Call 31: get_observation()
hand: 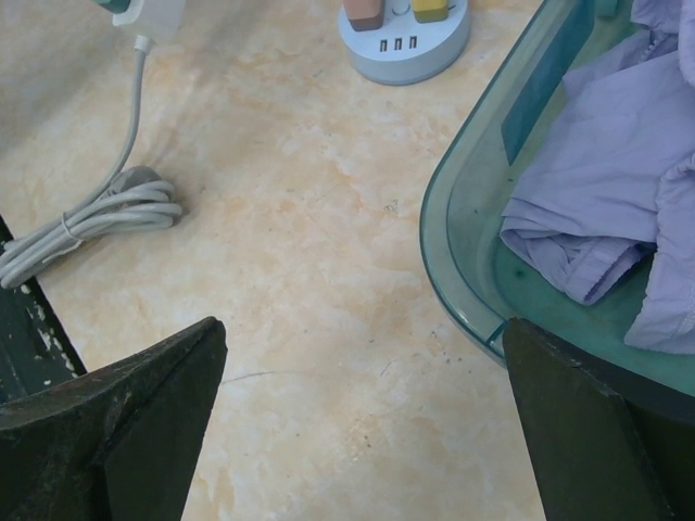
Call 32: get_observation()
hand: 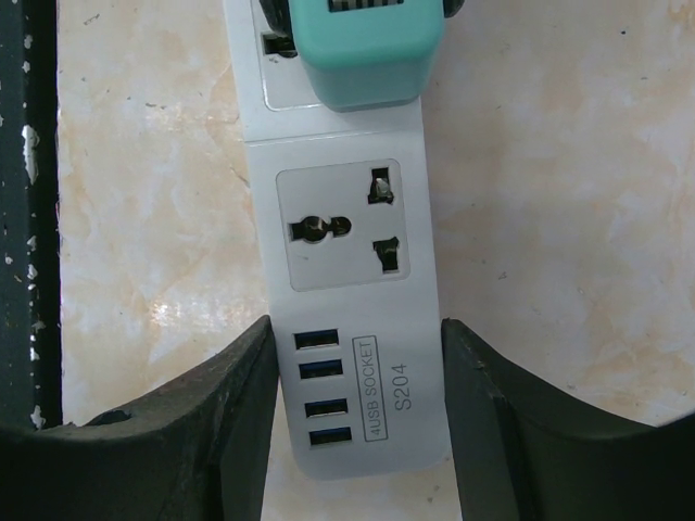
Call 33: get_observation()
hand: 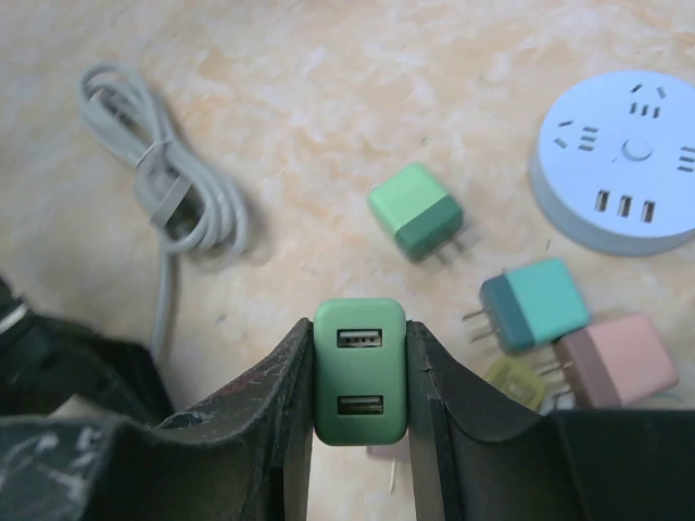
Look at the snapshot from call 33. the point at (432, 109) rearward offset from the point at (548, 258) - 7 cm
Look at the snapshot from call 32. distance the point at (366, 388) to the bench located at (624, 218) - 11 cm
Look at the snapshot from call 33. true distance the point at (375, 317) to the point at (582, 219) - 18 cm
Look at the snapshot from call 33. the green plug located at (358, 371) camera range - 12 cm
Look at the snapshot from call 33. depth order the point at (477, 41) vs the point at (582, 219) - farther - The point at (477, 41)
